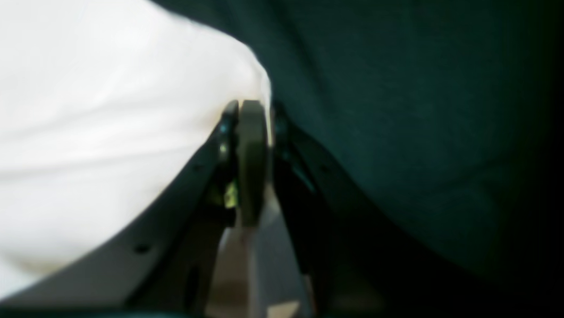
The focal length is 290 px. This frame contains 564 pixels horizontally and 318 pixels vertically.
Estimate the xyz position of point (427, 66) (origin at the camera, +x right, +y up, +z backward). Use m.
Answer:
(0.085, 0.055, -0.175)

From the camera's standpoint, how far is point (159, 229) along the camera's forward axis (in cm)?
6.2

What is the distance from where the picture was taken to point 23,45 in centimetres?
13.9

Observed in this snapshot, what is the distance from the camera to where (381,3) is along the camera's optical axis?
0.169 m

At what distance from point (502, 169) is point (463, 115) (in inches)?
1.67

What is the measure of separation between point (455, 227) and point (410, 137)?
6.3 cm

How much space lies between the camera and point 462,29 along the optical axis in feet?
0.577

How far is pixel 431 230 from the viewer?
0.186 m

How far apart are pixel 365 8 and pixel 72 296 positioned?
184mm

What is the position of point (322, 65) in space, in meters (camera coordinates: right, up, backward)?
(0.023, 0.054, -0.168)

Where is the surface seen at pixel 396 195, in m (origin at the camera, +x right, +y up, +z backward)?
(0.068, -0.022, -0.182)

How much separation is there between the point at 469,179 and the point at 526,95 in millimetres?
61

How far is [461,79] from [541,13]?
0.065 meters

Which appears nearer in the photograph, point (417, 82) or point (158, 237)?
point (158, 237)

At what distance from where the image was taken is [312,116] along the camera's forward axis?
17.1cm

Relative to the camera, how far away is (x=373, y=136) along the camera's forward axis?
177 mm

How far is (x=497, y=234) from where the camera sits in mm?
192

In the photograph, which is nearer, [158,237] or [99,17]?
[158,237]

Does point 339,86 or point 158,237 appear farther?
point 339,86

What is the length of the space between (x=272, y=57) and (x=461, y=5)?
0.116m

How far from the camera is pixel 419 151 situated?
0.182m
